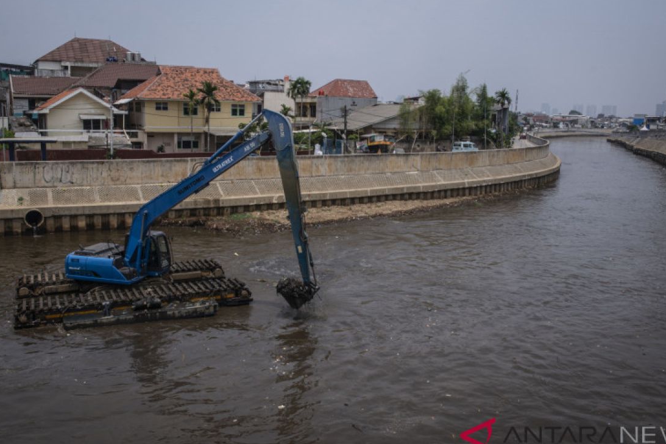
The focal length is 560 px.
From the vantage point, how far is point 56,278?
52.5ft

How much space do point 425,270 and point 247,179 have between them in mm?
12574

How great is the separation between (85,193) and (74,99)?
57.4 feet

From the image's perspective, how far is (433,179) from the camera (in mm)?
36601

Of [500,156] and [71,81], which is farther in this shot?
[71,81]

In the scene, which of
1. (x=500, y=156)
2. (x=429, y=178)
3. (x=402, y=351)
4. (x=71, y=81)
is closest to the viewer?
(x=402, y=351)

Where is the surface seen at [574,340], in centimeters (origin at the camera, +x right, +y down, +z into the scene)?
(642, 314, 1473)

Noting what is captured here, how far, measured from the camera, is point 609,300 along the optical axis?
59.0 ft

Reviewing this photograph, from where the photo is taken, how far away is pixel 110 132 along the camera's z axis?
34.0 m

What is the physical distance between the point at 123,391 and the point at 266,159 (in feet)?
65.0

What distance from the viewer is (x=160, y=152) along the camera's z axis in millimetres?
39946

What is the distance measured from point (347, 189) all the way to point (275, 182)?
4.21m

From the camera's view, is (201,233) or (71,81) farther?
(71,81)

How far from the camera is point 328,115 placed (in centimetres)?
6197

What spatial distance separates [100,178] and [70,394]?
17116 millimetres

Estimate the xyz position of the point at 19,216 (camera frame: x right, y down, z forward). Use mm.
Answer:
(-13351, -234, 24012)

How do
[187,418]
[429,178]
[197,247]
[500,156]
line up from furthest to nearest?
[500,156] → [429,178] → [197,247] → [187,418]

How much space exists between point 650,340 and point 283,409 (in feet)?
33.6

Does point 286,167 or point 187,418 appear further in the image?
point 286,167

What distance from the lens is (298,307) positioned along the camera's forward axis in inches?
623

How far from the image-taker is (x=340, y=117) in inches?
2374

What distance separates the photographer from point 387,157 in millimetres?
34775

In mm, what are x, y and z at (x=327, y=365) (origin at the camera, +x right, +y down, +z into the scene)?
(-125, 3315, 12954)
